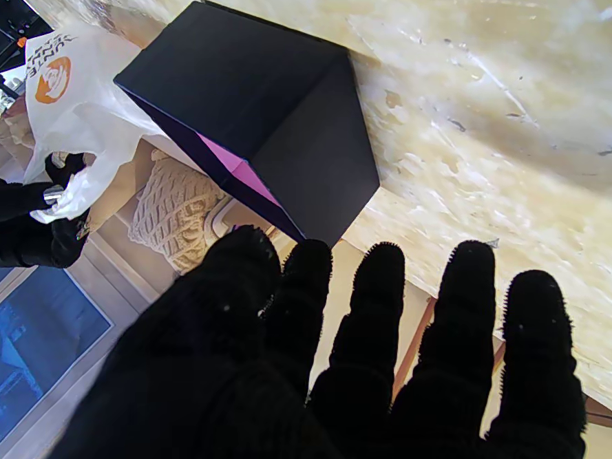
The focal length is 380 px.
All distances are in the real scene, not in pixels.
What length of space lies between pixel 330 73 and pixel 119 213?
619 millimetres

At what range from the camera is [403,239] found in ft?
1.196

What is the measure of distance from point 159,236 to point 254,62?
0.504m

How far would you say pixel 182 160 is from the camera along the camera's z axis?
731 mm

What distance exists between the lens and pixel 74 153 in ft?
1.148

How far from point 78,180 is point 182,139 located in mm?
111

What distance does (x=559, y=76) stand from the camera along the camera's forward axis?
0.122 meters

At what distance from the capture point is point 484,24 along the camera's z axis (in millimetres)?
126

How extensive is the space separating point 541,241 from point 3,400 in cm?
72.3

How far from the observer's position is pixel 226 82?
8.02 inches

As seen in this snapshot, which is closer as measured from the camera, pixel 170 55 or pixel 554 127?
pixel 554 127

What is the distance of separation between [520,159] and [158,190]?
0.652 meters

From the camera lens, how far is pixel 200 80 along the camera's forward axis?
21.0 cm

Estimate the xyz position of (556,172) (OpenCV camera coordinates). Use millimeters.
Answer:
(108, -25, 158)

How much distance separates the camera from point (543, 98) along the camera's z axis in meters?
0.133

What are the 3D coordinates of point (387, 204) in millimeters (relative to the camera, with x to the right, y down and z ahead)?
(70, -21, 318)

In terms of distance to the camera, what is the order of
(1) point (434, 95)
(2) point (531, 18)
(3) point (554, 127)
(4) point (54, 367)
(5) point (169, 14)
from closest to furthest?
(2) point (531, 18) < (3) point (554, 127) < (1) point (434, 95) < (5) point (169, 14) < (4) point (54, 367)

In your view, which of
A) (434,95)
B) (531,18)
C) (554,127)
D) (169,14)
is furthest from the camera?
(169,14)

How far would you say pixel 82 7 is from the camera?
0.466 metres

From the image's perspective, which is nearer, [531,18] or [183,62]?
[531,18]

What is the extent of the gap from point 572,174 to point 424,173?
91 mm

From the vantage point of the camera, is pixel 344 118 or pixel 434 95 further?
pixel 344 118

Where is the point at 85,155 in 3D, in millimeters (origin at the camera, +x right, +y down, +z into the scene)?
(-201, -67, 353)
